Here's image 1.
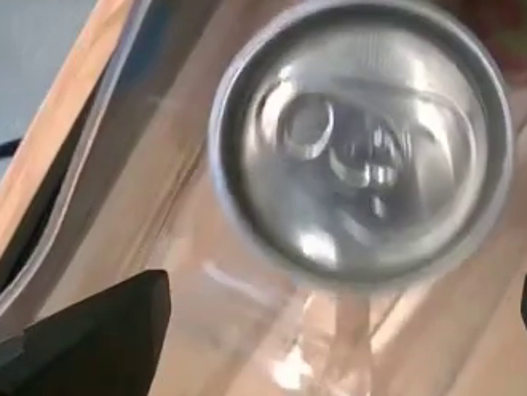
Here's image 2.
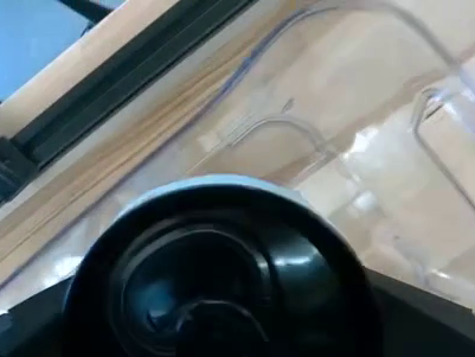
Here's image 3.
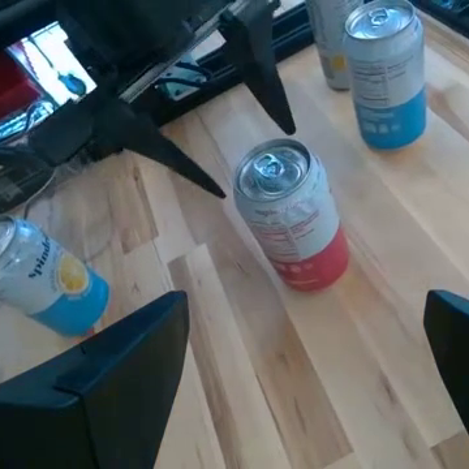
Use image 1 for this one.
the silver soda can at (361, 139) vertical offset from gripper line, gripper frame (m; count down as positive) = -0.034
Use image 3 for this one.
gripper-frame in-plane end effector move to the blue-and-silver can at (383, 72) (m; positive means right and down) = [0.077, -0.060]
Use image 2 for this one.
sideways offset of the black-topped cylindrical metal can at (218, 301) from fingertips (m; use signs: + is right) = -0.006
